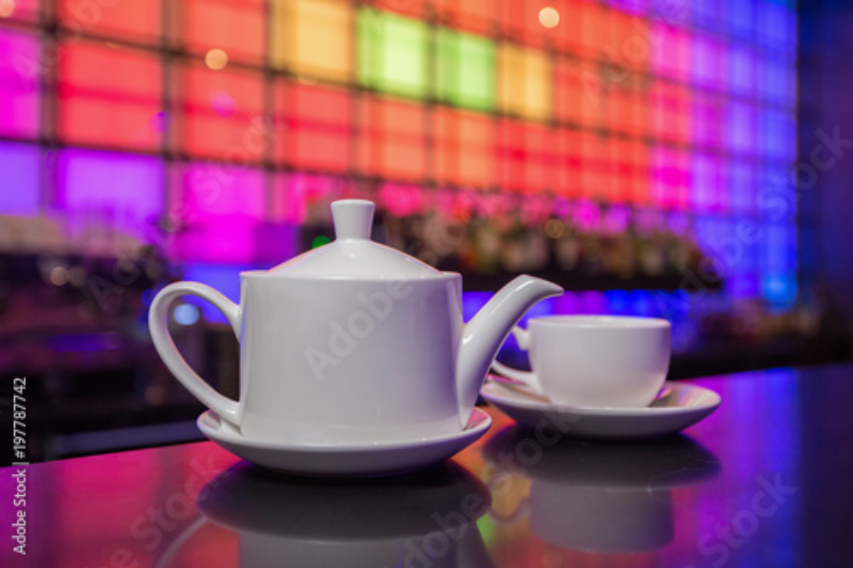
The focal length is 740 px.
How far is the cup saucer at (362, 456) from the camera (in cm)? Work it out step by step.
Endpoints: (199, 430), (490, 426)
Physical size: about 15.2 cm
Apparent size = sqrt((490 - 199)^2 + (430 - 426)^2) = 291 px
Distance from the camera = focal length * physical size / apparent size = 740 * 15.2 / 291 = 38.7 cm
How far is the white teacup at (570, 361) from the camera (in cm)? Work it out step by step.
Endpoints: (492, 362), (670, 362)
Physical size: about 12.3 cm
Apparent size = 670 - 492 = 178 px
Distance from the camera = focal length * physical size / apparent size = 740 * 12.3 / 178 = 51.1 cm
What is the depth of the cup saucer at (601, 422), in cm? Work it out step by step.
Endpoints: (486, 402), (721, 404)
Physical size: about 15.9 cm
Apparent size = sqrt((721 - 486)^2 + (404 - 402)^2) = 235 px
Distance from the camera = focal length * physical size / apparent size = 740 * 15.9 / 235 = 50.1 cm
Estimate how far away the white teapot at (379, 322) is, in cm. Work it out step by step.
Endpoints: (158, 293), (562, 293)
Physical size: about 22.0 cm
Apparent size = 562 - 158 = 404 px
Distance from the camera = focal length * physical size / apparent size = 740 * 22.0 / 404 = 40.3 cm
